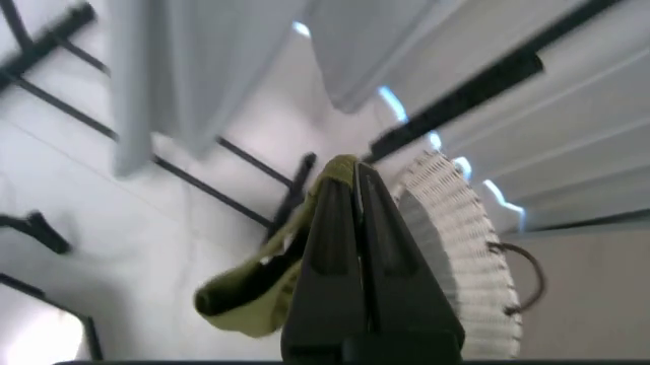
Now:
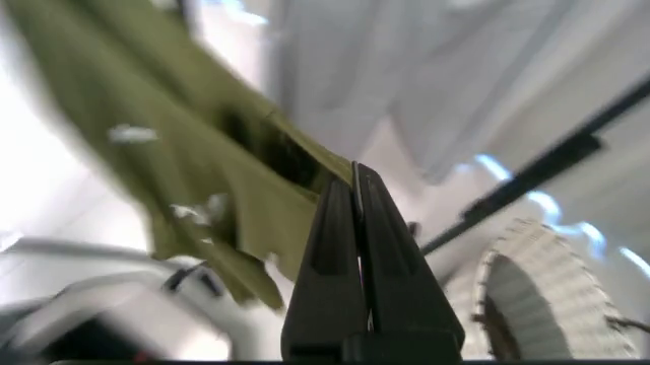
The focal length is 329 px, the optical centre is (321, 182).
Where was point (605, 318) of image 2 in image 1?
[486, 243]
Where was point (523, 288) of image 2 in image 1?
[419, 218]
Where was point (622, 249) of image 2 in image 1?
[485, 180]
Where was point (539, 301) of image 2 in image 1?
[431, 230]
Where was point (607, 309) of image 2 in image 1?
[489, 235]
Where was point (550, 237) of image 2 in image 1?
[450, 170]
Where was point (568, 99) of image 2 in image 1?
[468, 31]
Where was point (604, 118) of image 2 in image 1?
[556, 32]
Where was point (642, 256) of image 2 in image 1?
[498, 185]
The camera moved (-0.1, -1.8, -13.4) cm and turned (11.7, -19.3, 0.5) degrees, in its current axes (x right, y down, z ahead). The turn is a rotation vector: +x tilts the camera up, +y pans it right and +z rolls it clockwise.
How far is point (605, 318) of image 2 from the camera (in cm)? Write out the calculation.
Same point in image 1: (486, 243)
Lens distortion: too large to triangulate
Depth: about 63.0 cm
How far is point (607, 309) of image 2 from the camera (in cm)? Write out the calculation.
Same point in image 1: (489, 235)
Lens distortion: too large to triangulate
Depth: about 62.9 cm
